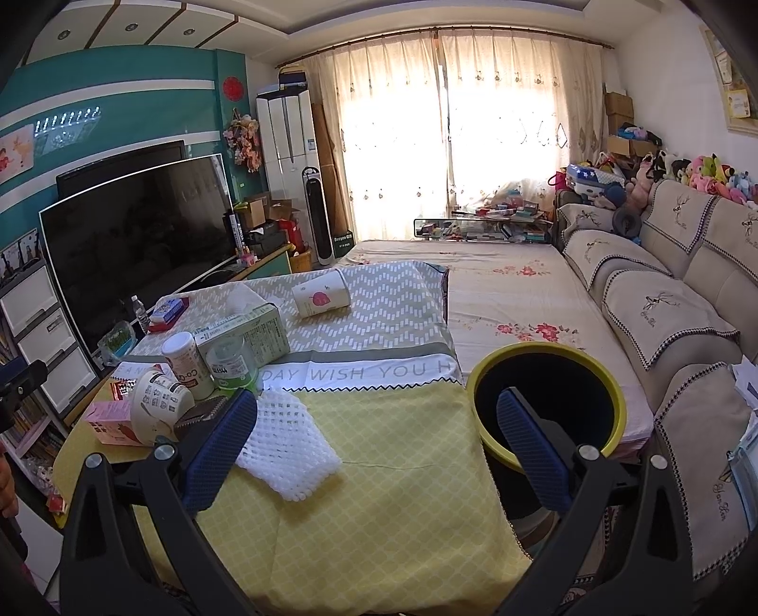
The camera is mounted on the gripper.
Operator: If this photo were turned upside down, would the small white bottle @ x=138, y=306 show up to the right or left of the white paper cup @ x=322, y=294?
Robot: Right
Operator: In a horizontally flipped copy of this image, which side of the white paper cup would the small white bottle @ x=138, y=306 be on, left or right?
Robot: Right
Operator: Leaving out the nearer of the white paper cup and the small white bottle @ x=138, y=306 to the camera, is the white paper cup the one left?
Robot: No
